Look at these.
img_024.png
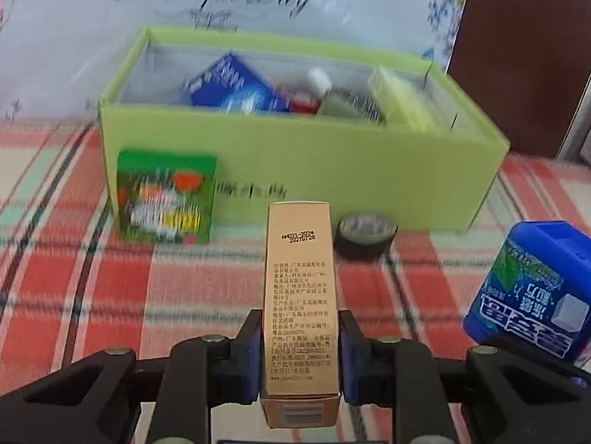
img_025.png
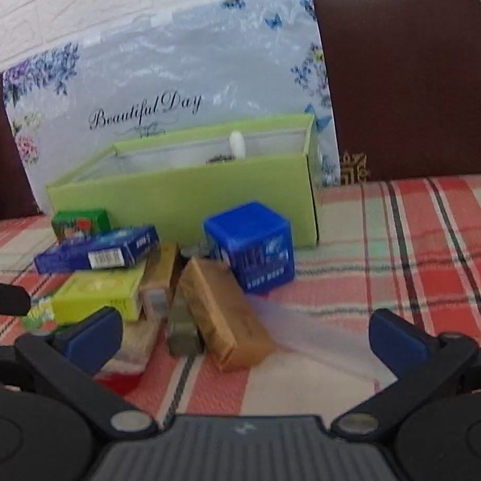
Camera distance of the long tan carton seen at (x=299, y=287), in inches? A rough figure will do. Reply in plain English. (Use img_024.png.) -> From where the picture was taken, the long tan carton seen at (x=299, y=287) is about 5 in away.
